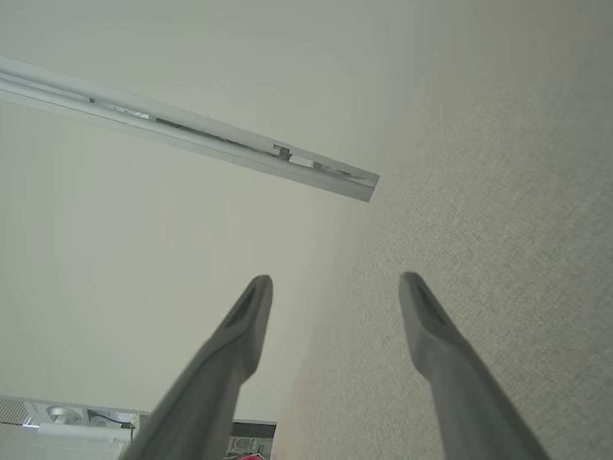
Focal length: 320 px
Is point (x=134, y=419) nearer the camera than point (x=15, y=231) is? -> No
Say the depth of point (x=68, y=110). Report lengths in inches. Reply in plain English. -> Point (x=68, y=110) is at a depth of 25.6 inches.
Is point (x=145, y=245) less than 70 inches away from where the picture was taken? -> Yes
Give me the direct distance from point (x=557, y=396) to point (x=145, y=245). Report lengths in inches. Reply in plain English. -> Between point (x=557, y=396) and point (x=145, y=245), the distance is 33.1 inches.
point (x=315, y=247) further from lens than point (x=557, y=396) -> Yes
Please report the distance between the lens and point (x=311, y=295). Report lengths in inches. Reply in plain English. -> In this image, the depth of point (x=311, y=295) is roughly 34.6 inches.
